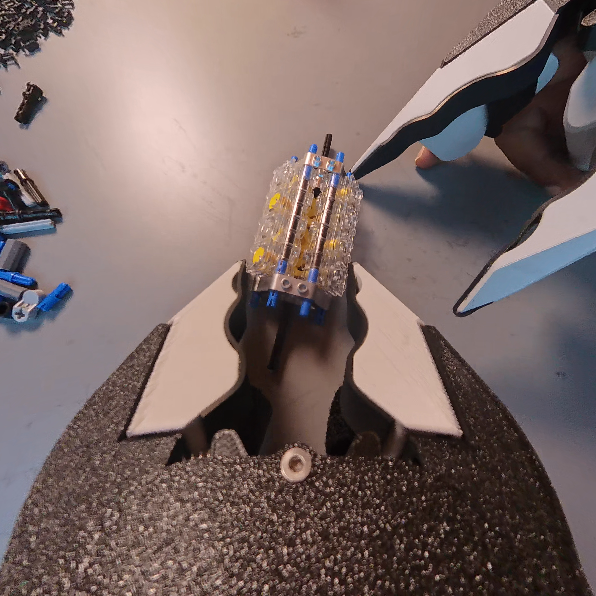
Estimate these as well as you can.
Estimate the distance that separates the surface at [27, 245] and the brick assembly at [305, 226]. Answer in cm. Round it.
15 centimetres
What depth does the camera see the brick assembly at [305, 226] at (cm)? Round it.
14 centimetres
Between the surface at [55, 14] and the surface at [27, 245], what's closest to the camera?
the surface at [27, 245]
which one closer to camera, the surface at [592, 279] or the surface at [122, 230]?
the surface at [122, 230]
